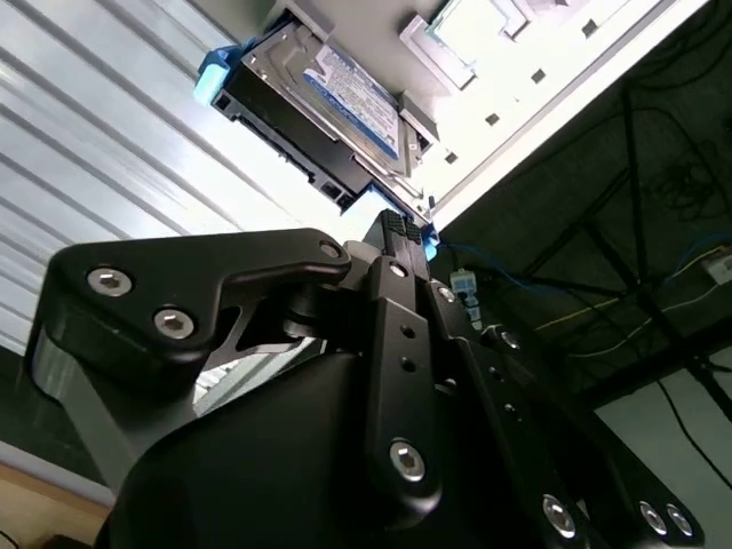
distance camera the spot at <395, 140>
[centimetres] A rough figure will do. 24 centimetres.
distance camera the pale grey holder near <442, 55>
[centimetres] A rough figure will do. 29 centimetres.
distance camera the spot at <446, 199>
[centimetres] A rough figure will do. 36 centimetres.
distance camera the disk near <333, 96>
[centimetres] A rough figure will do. 21 centimetres.
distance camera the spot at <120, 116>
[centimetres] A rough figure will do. 33 centimetres.
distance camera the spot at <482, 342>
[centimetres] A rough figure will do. 12 centimetres.
